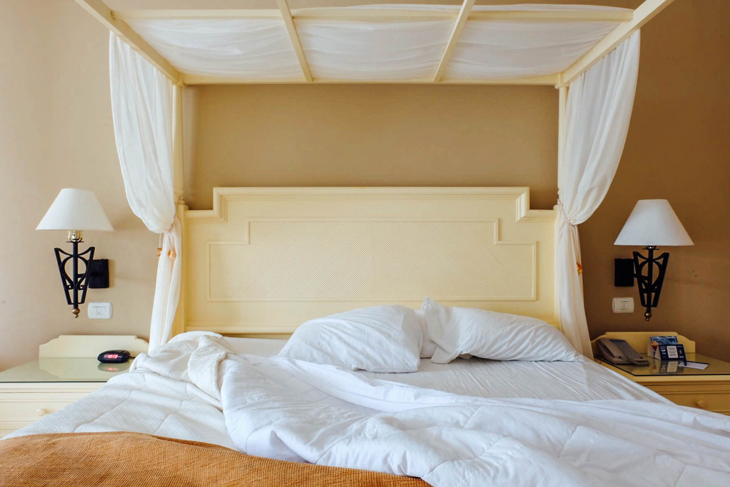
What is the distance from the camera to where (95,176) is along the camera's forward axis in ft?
8.75

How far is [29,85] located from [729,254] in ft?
13.9

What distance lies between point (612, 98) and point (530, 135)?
1.91ft

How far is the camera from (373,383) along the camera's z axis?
1.59 m

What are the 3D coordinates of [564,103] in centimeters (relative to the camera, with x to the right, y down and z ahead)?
(112, -79, 257)

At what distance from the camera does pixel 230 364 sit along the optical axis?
154cm

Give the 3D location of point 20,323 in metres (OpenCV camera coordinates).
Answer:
(-2.00, 0.46, 2.65)

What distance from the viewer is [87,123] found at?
2662 mm

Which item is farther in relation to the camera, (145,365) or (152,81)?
(152,81)

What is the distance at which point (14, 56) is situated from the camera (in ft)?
8.64

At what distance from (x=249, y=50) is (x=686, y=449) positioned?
2124 mm

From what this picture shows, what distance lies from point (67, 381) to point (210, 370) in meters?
1.16

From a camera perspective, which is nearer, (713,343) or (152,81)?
(152,81)

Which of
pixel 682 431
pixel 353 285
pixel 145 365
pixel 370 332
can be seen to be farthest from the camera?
pixel 353 285

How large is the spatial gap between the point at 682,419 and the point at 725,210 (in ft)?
6.83

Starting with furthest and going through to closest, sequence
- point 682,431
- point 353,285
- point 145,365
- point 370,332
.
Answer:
point 353,285 → point 370,332 → point 145,365 → point 682,431

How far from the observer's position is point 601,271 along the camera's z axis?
2711 mm

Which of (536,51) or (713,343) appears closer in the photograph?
(536,51)

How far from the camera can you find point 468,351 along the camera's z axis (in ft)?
6.84

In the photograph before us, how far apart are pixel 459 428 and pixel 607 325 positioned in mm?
2132

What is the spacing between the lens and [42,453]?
3.19 ft

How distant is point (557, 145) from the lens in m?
2.69

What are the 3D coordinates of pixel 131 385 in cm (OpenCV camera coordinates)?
(-81, 49, 159)
